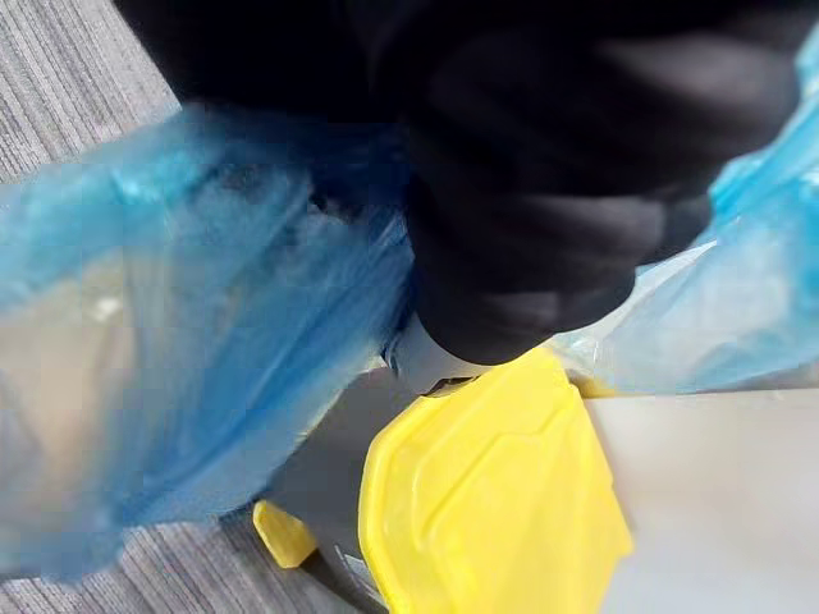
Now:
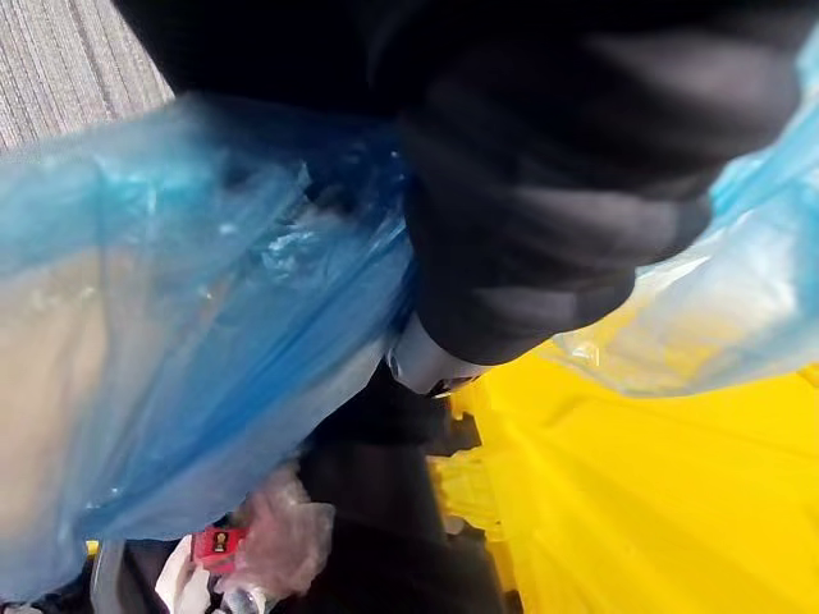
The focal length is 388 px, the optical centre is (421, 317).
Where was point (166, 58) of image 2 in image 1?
on the gripper
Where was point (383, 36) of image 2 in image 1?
on the gripper
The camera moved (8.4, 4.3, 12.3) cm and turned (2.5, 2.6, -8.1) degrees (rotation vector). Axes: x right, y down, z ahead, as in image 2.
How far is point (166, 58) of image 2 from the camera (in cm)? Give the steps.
Match in image 1: it moves with the camera, so can't triangulate
Depth by eye ≈ 8.8 cm
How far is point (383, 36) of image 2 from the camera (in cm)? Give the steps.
Match in image 1: it moves with the camera, so can't triangulate
Depth by eye ≈ 5.2 cm
